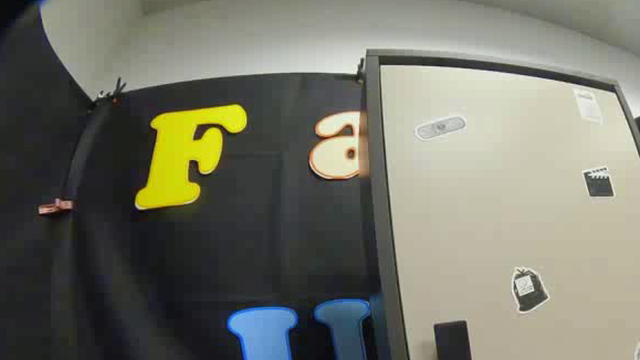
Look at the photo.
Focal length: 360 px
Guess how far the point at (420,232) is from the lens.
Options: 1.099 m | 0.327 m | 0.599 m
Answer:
0.327 m
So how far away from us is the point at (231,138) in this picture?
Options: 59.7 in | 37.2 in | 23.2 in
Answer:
37.2 in
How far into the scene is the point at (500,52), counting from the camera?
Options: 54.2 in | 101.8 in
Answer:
54.2 in
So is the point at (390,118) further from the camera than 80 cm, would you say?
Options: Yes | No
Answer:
No
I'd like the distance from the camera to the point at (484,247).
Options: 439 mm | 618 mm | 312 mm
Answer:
312 mm
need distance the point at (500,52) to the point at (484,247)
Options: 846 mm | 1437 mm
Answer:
1437 mm
